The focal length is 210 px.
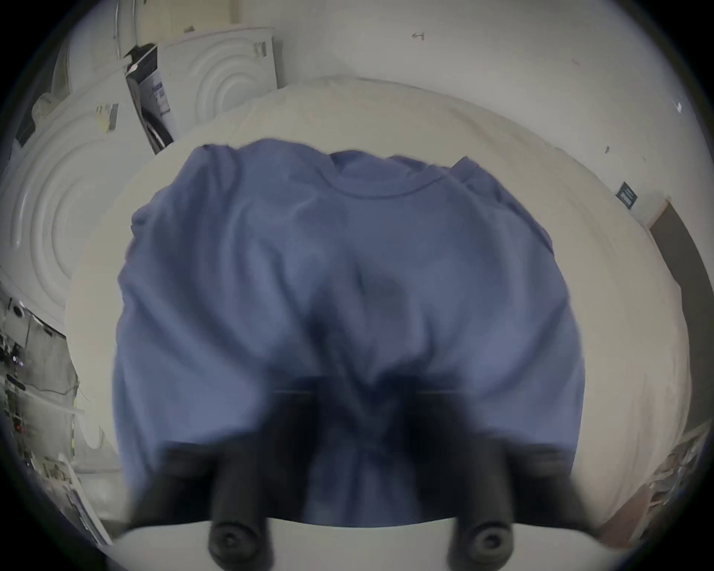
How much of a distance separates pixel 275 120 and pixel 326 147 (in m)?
0.167

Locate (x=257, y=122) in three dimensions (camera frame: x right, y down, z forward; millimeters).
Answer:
(-181, -297, 277)

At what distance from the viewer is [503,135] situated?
0.316 metres

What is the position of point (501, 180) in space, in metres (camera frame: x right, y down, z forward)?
(0.187, -0.138, 0.210)

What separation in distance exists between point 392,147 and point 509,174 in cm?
17.2

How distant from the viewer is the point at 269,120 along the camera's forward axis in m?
0.277

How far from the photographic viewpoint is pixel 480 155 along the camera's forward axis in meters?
0.238

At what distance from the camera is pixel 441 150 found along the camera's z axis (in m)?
0.229

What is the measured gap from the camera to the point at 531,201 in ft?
0.647

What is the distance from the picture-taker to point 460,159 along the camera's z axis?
8.72 inches

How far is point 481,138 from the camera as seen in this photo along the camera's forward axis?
0.275 m

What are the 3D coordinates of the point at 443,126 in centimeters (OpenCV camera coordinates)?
(15.1, -28.0, 28.1)

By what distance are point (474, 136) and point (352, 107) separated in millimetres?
230

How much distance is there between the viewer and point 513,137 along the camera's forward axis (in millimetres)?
331

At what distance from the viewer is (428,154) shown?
0.719 feet
